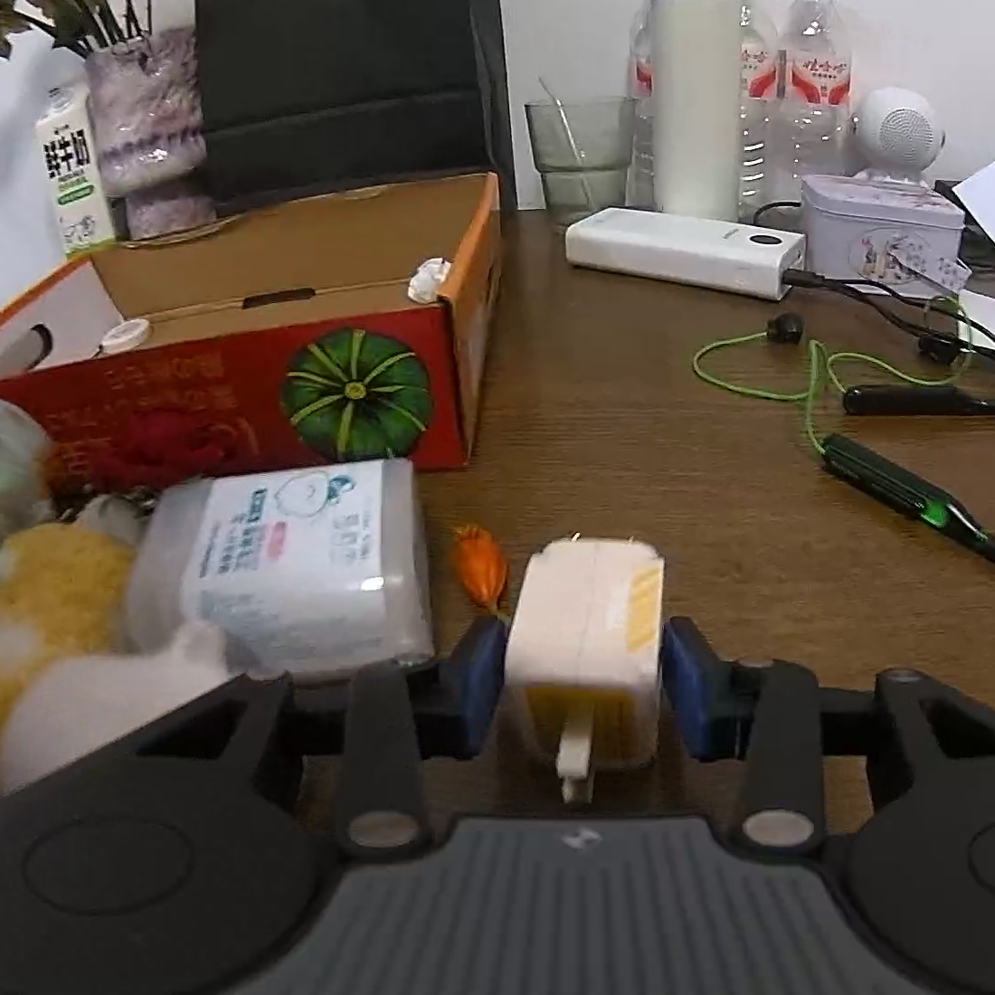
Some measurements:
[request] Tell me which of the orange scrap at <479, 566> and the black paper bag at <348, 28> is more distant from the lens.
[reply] The black paper bag is the farther one.
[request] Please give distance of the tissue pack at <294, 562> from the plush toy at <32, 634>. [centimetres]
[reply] Approximately 7.6 centimetres.
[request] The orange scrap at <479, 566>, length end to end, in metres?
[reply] Best guess, 0.029 metres.
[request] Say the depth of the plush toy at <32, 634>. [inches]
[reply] The plush toy at <32, 634> sits about 4.8 inches away.
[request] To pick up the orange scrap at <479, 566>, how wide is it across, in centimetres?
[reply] I'd say 1.7 centimetres.
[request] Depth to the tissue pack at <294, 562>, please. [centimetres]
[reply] It's 15.8 centimetres away.
